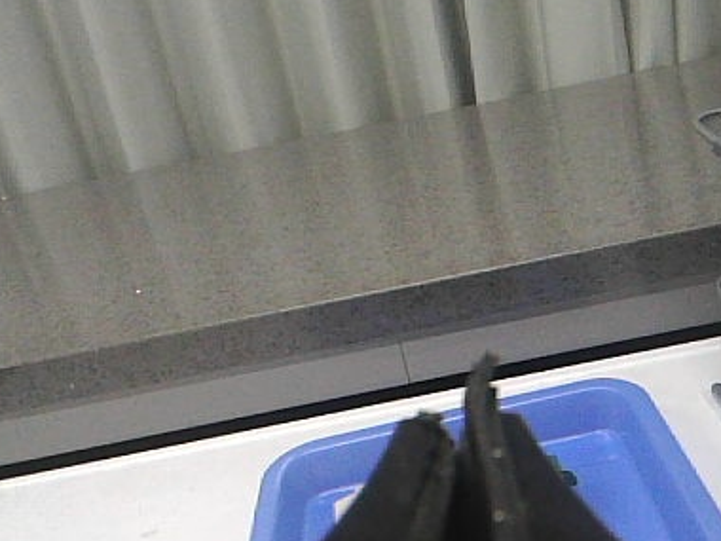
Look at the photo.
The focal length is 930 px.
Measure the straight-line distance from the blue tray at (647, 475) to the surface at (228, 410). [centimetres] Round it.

About 34 cm

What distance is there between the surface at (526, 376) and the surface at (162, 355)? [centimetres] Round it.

About 28 cm

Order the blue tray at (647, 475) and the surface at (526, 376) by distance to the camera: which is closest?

The blue tray at (647, 475)

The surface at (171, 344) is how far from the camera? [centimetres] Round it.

About 72 cm

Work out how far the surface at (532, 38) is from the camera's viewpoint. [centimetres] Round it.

About 115 cm

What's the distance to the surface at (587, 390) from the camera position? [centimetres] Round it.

About 62 cm

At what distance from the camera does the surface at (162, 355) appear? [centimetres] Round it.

About 73 cm

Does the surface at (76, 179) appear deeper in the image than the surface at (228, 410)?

Yes

